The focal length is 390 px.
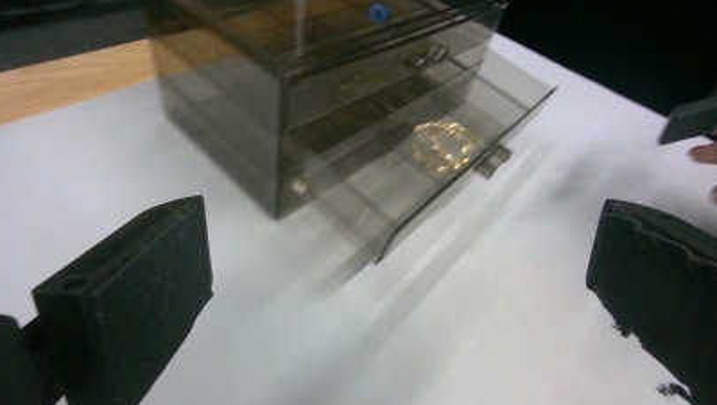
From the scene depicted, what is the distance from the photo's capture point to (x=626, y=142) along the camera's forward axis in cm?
39.7

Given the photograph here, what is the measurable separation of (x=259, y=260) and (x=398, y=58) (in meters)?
0.149

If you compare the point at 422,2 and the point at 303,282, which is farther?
the point at 422,2

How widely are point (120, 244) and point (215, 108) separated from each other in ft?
0.614

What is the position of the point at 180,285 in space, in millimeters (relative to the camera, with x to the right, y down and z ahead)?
(-35, 17, 77)

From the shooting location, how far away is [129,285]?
6.3cm

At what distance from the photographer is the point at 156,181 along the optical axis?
0.257 m

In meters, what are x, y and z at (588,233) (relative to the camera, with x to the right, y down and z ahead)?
(0.179, 0.024, 0.299)

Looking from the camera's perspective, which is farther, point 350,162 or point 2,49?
point 2,49

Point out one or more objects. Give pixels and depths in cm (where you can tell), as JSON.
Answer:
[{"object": "small handle", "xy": [493, 160], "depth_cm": 26.2}, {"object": "loose gold ring", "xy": [443, 146]}]

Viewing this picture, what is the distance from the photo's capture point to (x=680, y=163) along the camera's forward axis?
388mm

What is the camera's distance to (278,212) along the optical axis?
9.73 inches

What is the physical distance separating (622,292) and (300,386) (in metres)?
0.158

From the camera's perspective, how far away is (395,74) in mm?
245

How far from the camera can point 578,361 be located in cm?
22.7

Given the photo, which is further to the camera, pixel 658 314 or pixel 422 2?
pixel 422 2

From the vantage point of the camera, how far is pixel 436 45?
0.863 ft

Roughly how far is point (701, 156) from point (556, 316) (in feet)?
0.519
